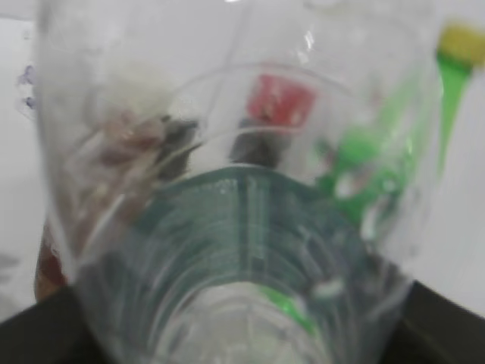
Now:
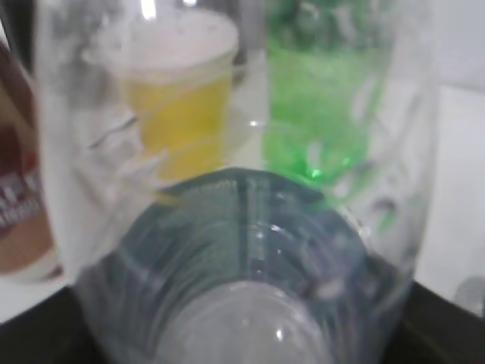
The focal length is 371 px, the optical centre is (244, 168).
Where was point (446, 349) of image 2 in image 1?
on the gripper
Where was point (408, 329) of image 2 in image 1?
on the gripper
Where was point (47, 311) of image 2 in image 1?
on the gripper
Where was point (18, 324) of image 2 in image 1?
on the gripper
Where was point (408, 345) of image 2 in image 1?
on the gripper
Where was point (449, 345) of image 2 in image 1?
on the gripper
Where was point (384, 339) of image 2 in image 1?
on the gripper
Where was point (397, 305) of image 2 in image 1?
on the gripper
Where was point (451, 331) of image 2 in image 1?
on the gripper
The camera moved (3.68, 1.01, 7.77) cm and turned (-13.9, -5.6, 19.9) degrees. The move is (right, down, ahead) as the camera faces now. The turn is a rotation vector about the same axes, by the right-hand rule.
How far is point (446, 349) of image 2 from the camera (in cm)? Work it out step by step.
Same point in image 1: it moves with the camera, so can't triangulate
Depth ≈ 5.6 cm
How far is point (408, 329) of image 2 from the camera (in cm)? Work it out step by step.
Same point in image 1: it moves with the camera, so can't triangulate
Depth ≈ 6.3 cm
